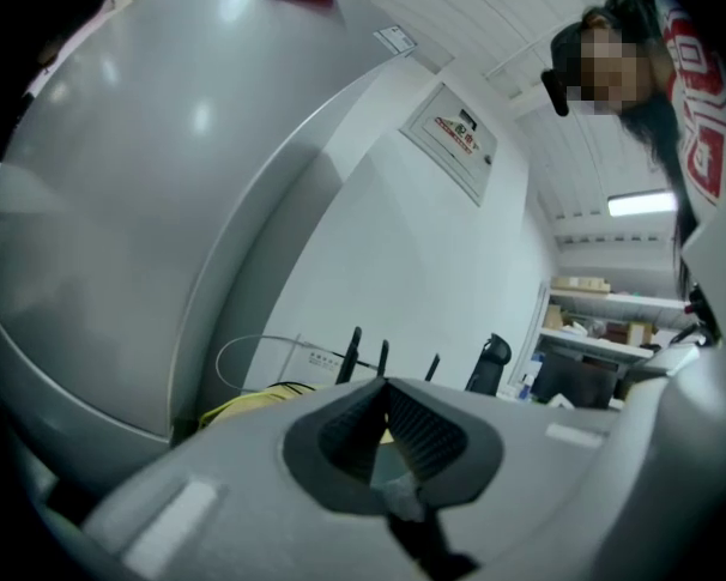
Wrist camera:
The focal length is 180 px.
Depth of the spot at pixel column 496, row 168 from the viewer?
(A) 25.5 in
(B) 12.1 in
A
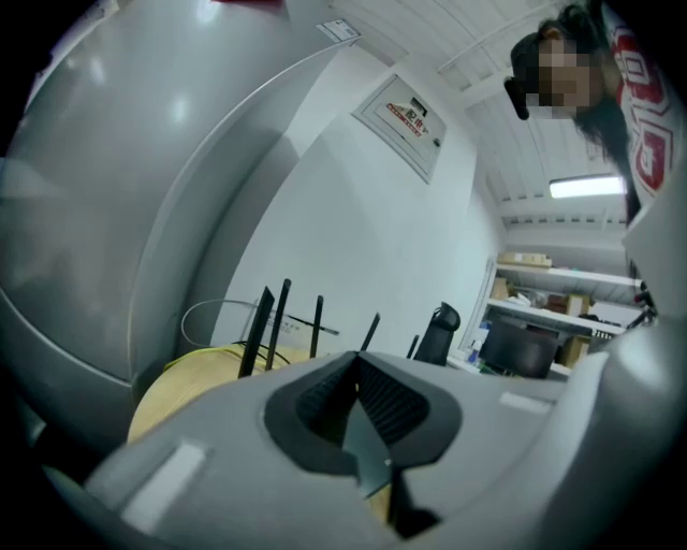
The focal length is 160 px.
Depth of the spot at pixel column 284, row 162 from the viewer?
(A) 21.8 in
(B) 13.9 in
A
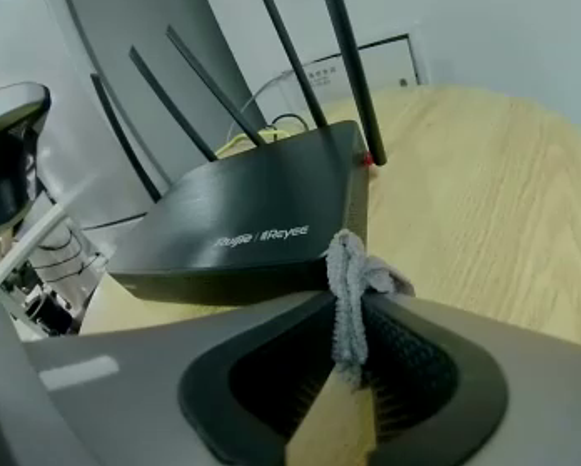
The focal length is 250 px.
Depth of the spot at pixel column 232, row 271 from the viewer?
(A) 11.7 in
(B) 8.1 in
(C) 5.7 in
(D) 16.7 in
C
